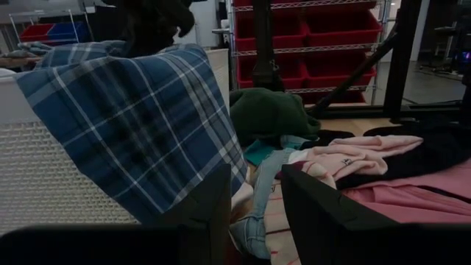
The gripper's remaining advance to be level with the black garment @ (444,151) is 0.107 meters.
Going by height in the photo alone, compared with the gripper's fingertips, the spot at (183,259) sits lower.
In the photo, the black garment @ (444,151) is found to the right of the gripper.
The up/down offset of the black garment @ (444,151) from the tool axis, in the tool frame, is 0.035 meters down.
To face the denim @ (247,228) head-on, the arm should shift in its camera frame down.
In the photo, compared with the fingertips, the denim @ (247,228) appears lower.
